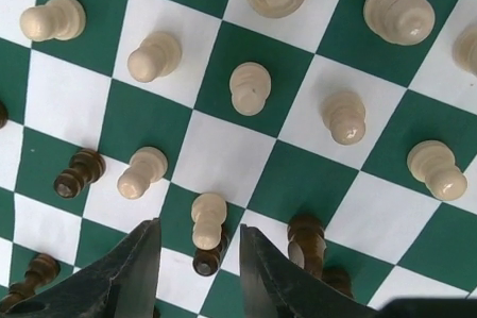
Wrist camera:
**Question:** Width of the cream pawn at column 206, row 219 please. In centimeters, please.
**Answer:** 1.4

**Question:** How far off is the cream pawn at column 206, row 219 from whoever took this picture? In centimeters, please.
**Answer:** 17.6

